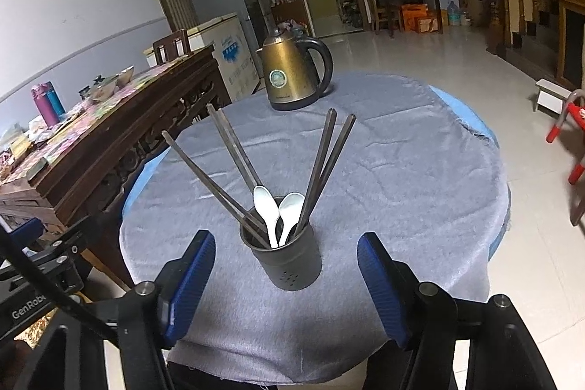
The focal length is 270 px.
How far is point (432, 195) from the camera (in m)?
0.381
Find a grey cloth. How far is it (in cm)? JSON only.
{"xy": [412, 178], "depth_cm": 42.3}
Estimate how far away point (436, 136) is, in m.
0.489
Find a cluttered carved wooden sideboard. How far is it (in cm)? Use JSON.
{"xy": [92, 167], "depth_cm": 53.3}
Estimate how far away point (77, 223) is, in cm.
14.3
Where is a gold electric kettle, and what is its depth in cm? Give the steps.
Location: (292, 84)
Opposite edges: (263, 73), (332, 59)
Apparent size = sqrt((332 - 263)^2 + (73 - 59)^2) = 70 px
Actual size ≈ 19.6 cm
Depth = focal length * actual size / apparent size = 270 * 19.6 / 70 = 75.6 cm
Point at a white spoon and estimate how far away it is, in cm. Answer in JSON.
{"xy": [266, 205], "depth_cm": 30.1}
